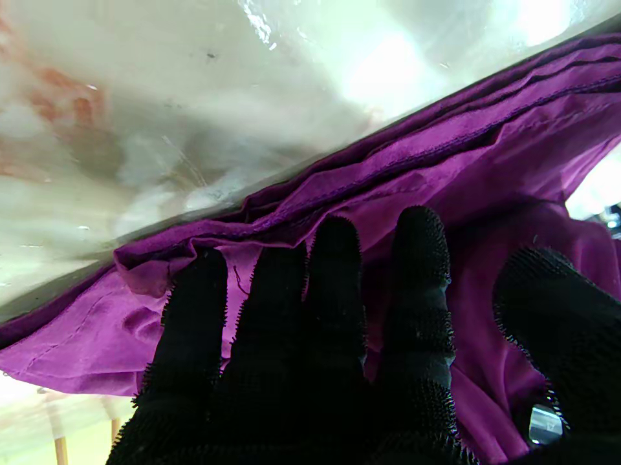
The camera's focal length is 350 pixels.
point-to-point distance the shorts at pixel 425,161–the point at 28,290 - 139 mm
Euclidean the point at 266,90–the point at 198,367 - 69 mm
distance camera to the point at 423,68 - 95 mm
distance from camera to the point at 28,290 - 112 mm
sensor-to-shorts at pixel 425,161 distance - 126 mm
viewer distance to the point at 480,144 - 130 mm
the point at 266,90 distance from viewpoint - 80 mm
measured distance the point at 480,144 to the point at 12,275 - 158 mm
